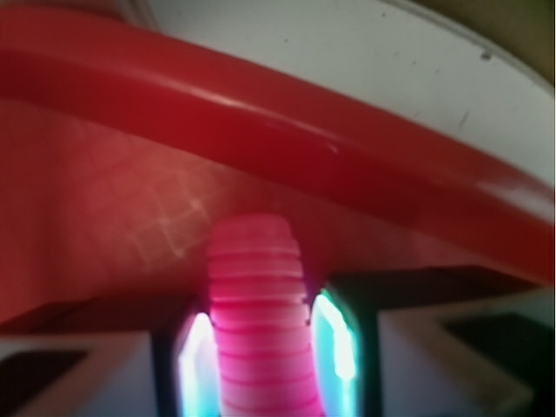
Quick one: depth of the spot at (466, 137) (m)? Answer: 0.082 m
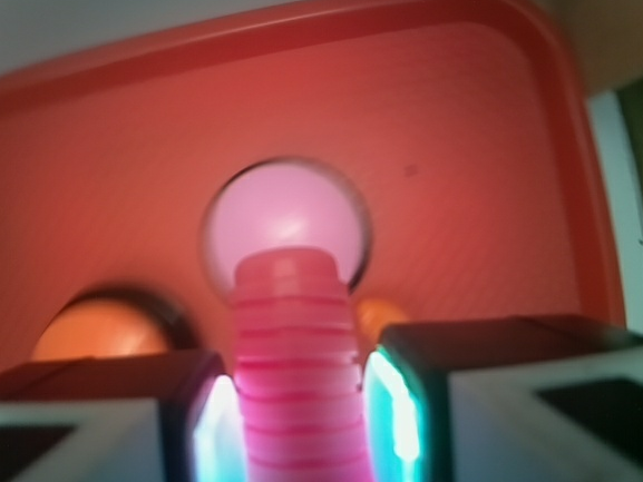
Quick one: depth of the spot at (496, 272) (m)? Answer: 0.211 m
